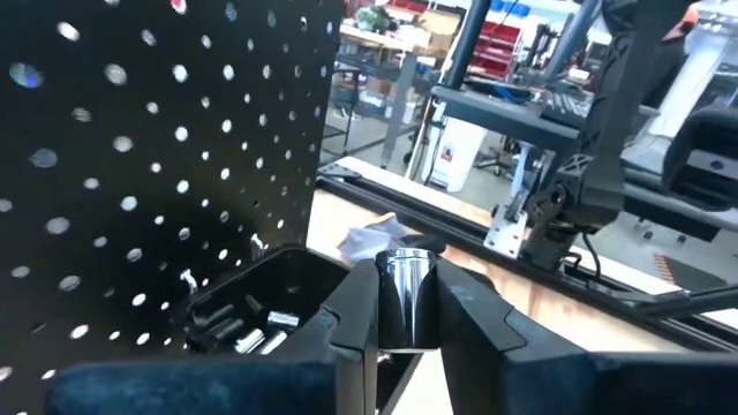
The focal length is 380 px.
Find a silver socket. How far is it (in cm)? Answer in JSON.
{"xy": [404, 302], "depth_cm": 8.9}
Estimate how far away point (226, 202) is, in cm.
19.8
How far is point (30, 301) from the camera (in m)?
0.128
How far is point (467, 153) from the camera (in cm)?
288.2
